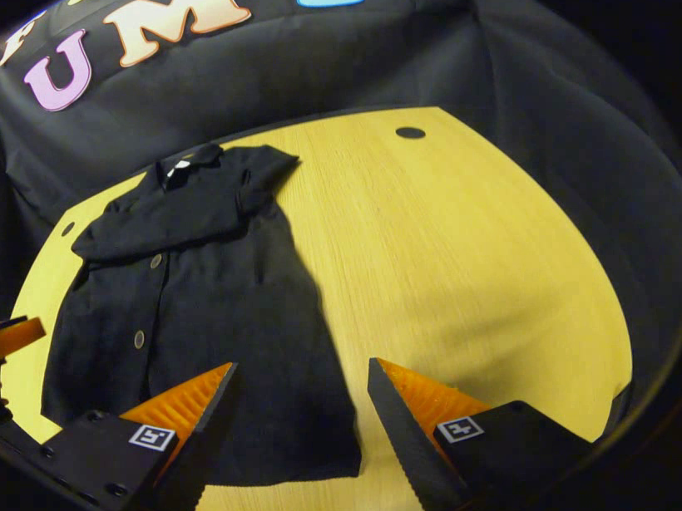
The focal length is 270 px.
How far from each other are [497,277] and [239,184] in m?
0.323

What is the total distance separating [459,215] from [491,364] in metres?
0.182

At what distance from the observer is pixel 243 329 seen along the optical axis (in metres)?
0.212

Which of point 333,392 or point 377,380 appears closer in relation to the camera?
point 377,380

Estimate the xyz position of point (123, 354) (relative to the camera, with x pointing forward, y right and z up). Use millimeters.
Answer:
(192, -215, -111)

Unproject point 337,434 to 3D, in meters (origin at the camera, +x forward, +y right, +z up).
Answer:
(0.150, 0.004, -0.138)

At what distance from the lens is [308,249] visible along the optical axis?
10.76 inches

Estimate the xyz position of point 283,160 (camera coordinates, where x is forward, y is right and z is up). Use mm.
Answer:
(384, -81, 163)

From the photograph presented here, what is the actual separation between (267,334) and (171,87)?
0.717m

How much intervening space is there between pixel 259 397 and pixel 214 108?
730 millimetres

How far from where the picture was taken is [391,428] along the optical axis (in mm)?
98

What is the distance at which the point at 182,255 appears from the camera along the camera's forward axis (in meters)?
0.279

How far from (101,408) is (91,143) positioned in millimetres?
826

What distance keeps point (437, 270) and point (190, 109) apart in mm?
716

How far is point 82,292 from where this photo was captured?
24.9 cm

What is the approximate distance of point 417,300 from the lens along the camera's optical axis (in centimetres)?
22.2

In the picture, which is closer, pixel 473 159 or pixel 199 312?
pixel 199 312

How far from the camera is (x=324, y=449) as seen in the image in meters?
0.141

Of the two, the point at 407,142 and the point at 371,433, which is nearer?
the point at 371,433

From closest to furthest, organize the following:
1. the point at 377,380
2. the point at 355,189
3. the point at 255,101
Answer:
the point at 377,380 < the point at 355,189 < the point at 255,101

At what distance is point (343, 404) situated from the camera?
0.549 ft

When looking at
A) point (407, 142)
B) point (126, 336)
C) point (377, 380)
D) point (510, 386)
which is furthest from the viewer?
point (407, 142)

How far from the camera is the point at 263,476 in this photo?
0.407ft
